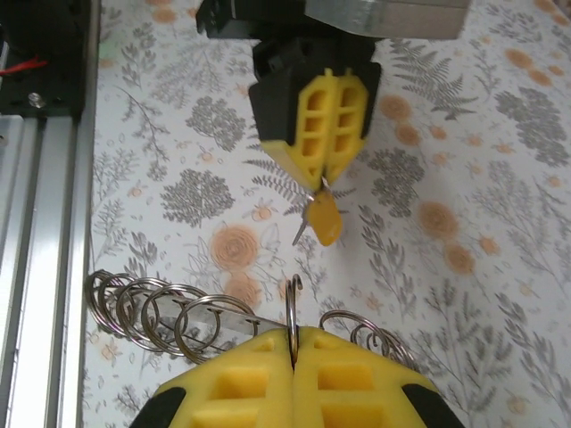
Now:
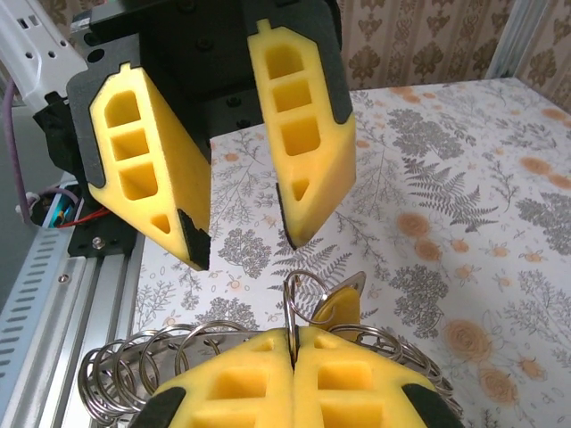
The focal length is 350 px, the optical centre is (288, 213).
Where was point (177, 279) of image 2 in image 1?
[139, 148]
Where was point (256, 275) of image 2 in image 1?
[230, 148]
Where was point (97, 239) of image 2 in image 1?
[35, 95]
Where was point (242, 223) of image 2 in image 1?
[212, 91]
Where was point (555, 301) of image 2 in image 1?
[516, 190]
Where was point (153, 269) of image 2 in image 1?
[110, 136]
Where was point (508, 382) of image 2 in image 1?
[467, 257]
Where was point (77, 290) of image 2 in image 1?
[17, 154]
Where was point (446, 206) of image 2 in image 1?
[429, 92]
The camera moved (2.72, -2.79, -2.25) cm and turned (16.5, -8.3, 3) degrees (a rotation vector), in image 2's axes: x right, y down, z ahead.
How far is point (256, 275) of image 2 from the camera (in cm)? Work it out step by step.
In image 1: (230, 148)
Lens distortion: small
Without the rotation = (230, 148) rotated by (-16.5, 8.3, -3) degrees = (281, 252)
Shift in x = 281 - 256 = 25 px
Pixels from centre = 281 - 288 = -7 px
Depth = (focal length * move right - pixels from centre * move ahead) / shift = (350 * 2.72 - (-7) * (-2.25)) / 25 = (952 - 15.75) / 25 = 936.25 / 25 = 37.5 cm
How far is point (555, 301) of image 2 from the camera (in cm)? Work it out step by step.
In image 1: (516, 190)
Lens distortion: small
Without the rotation = (516, 190) rotated by (-16.5, 8.3, -3) degrees = (603, 280)
Shift in x = 603 - 555 = 48 px
Pixels from centre = 603 - 288 = 315 px
Depth = (focal length * move right - pixels from centre * move ahead) / shift = (350 * 2.72 - 315 * (-2.25)) / 48 = (952 - (-708.75)) / 48 = 1660.75 / 48 = 34.6 cm
